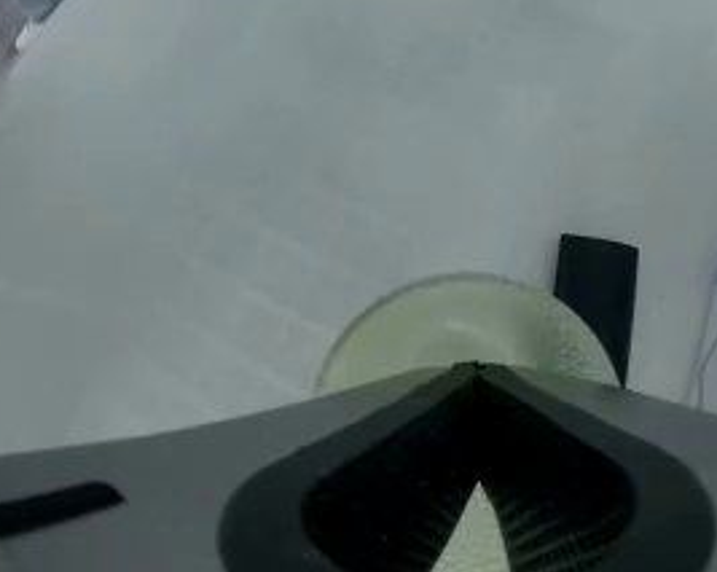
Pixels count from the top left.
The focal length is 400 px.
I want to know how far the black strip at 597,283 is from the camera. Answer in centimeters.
The black strip at 597,283 appears at a camera distance of 17.1 centimeters.

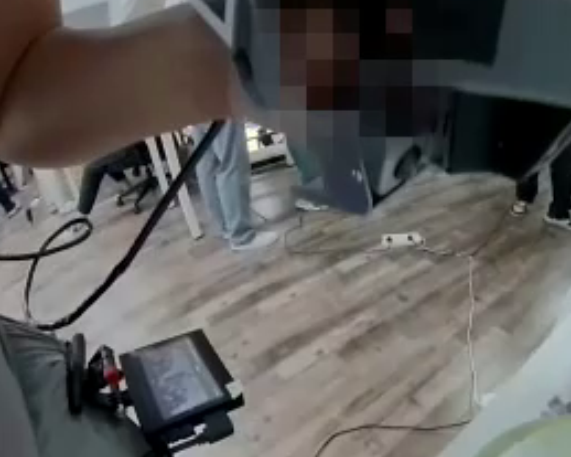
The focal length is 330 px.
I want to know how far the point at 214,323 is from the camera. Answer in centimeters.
The point at 214,323 appears at a camera distance of 170.2 centimeters.

